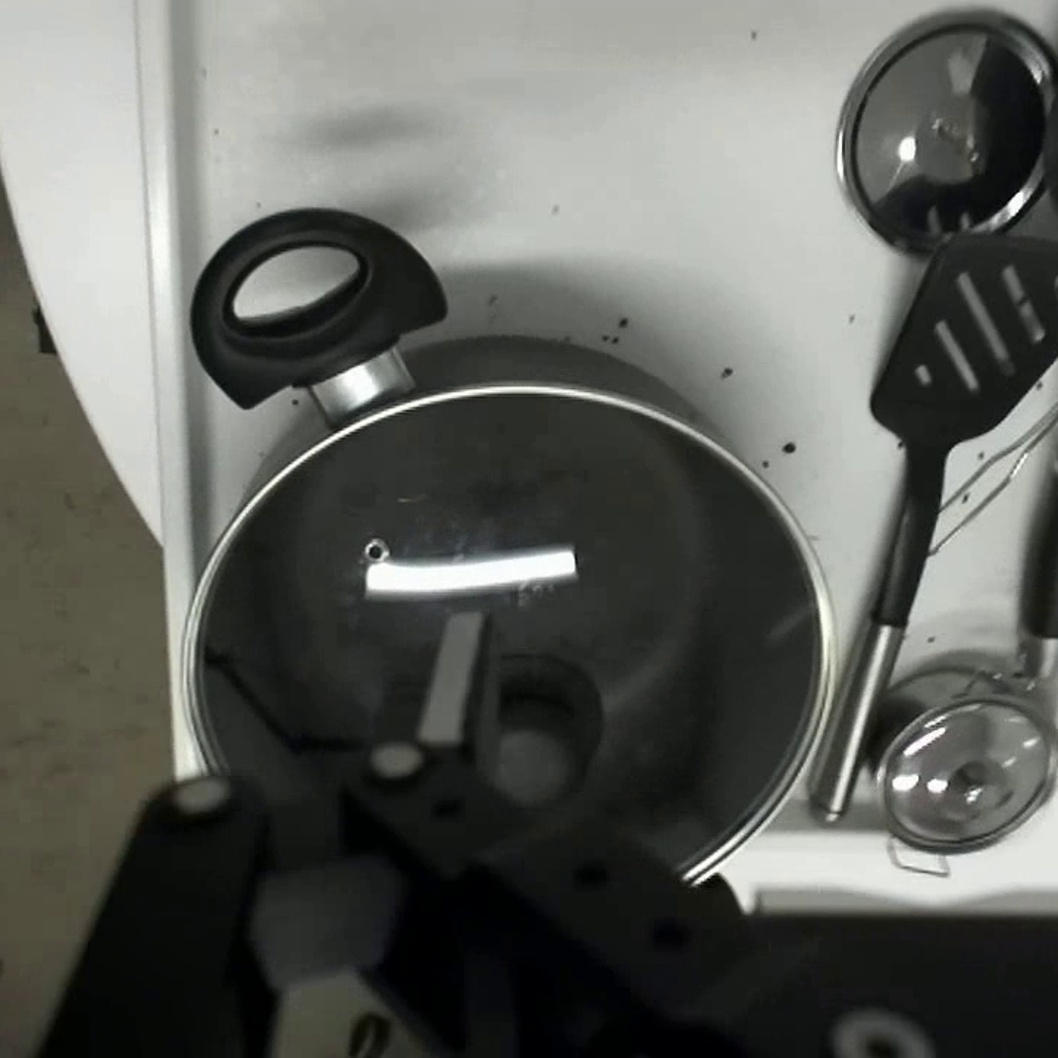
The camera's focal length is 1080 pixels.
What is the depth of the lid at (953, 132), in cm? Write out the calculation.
Actual size ≈ 8.5 cm
Edge pixels: (842, 117), (1042, 144)
Size in the image = sqrt((1042 - 842)^2 + (144 - 117)^2) = 202 px
Depth = focal length * actual size / size in the image = 1080 * 8.5 / 202 = 45.4 cm
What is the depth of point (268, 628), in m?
0.482
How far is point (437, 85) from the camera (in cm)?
43.4
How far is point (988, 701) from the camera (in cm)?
56.0
